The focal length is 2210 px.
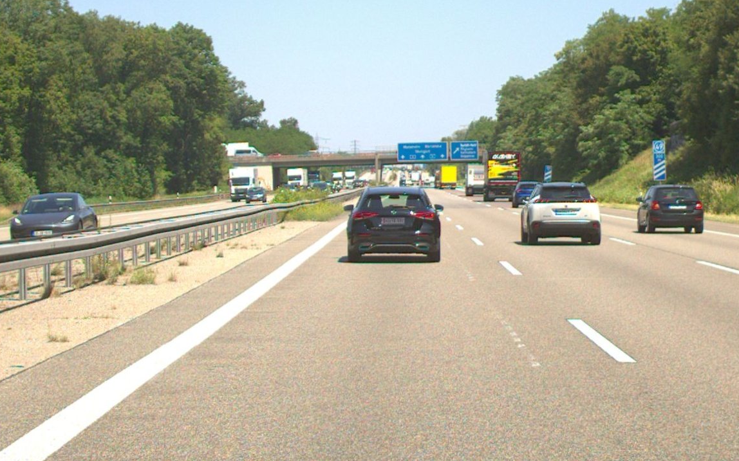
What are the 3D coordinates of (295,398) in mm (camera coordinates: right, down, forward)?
(-534, 1215, 16050)

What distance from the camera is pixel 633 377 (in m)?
18.0

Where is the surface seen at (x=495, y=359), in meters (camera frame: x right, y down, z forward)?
(1.14, 1.15, 19.88)

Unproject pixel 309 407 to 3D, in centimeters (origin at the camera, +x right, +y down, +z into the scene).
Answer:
(-42, 123, 1540)

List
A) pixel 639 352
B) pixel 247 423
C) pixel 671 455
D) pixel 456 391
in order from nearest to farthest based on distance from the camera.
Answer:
pixel 671 455
pixel 247 423
pixel 456 391
pixel 639 352

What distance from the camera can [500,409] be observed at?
1535 cm

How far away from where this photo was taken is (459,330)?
77.4ft

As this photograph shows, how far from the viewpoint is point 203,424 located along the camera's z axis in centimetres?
1435

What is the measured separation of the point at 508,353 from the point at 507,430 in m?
6.42

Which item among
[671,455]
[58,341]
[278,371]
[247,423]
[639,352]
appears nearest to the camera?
[671,455]

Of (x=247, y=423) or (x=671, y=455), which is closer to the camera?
(x=671, y=455)

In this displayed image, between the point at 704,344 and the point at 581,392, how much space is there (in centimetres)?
499

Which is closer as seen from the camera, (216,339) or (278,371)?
(278,371)

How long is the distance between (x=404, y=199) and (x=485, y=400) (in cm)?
2396

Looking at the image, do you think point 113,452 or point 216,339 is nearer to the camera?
point 113,452

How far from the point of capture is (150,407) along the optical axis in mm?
15408

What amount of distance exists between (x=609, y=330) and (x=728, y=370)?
15.2 ft

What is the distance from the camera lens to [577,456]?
12618 millimetres

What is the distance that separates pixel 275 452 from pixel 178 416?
2215mm

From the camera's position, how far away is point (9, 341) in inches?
850

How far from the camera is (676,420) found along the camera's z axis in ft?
47.7

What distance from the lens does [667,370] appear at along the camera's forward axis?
18.5 metres

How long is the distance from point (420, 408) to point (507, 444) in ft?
6.89
